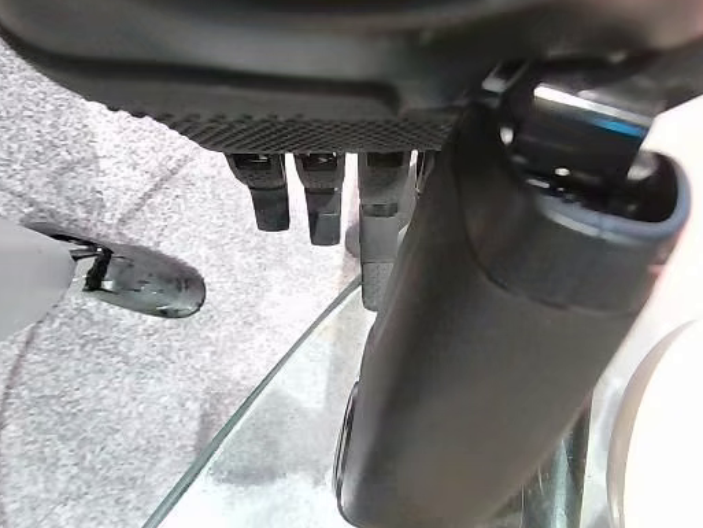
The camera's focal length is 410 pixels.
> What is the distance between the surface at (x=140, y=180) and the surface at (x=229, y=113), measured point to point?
Approximately 47.9 cm
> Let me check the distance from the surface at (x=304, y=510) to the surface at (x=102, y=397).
Approximately 39.4 cm
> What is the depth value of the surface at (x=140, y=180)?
Approximately 48.1 cm
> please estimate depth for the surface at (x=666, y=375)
Approximately 23.6 cm
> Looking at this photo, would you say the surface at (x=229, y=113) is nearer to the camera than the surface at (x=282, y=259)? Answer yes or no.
Yes
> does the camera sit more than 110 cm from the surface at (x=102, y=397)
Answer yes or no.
No
